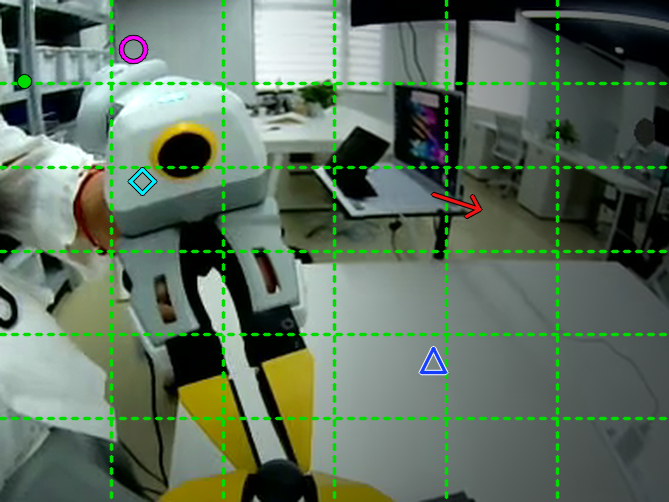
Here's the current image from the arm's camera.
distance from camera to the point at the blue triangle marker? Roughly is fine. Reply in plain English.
I'd say 51 cm.

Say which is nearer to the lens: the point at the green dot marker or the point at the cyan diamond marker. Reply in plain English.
It looks like the point at the cyan diamond marker is nearer.

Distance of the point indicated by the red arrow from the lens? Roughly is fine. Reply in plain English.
That's 348 cm.

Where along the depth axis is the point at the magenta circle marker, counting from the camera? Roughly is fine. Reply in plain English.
Roughly 341 cm from the viewpoint.

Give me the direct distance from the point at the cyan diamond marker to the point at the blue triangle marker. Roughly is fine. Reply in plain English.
Roughly 47 cm.

